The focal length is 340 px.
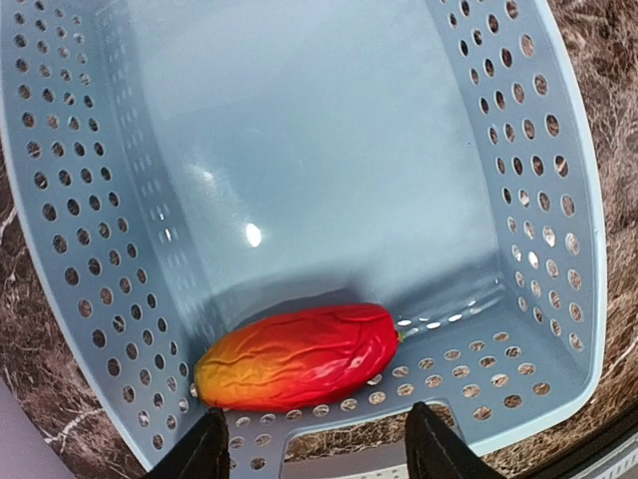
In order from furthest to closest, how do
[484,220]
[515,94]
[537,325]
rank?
1. [484,220]
2. [537,325]
3. [515,94]

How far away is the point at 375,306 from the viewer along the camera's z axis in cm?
16.1

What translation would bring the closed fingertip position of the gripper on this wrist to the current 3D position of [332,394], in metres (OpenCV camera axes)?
(0.008, 0.018, 0.057)

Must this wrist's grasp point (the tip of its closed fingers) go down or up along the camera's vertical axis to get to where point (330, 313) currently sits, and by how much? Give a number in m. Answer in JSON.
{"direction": "up", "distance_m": 0.020}

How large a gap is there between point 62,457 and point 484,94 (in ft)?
1.590

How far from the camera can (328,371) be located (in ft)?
0.472

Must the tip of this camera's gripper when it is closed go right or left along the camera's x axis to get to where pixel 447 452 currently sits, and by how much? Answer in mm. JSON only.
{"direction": "right", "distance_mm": 27}

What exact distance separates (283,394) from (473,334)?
10.6 cm

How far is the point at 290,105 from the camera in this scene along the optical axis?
16.6cm

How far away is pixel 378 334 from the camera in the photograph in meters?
0.150

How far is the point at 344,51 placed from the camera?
158mm

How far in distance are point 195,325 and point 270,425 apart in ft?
0.243

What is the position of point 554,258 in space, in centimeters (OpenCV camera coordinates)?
(10.2, 0.8, 11.8)

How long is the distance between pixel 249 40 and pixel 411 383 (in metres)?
0.197

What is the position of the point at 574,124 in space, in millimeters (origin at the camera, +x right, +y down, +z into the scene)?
(84, -37, 82)

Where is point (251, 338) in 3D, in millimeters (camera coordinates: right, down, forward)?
(-28, 46, 156)

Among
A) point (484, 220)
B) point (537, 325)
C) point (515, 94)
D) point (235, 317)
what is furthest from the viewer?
point (235, 317)

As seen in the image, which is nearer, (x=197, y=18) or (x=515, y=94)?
(x=515, y=94)

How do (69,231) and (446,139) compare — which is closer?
(69,231)

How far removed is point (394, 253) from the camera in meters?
0.177

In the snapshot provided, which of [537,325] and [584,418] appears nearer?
[537,325]

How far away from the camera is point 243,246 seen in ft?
0.599

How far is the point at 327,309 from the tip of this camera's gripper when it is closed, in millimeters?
73

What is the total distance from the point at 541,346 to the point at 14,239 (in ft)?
1.194

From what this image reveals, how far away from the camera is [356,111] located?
6.47 inches

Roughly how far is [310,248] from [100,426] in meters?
0.250

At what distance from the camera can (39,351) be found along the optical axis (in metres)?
0.222
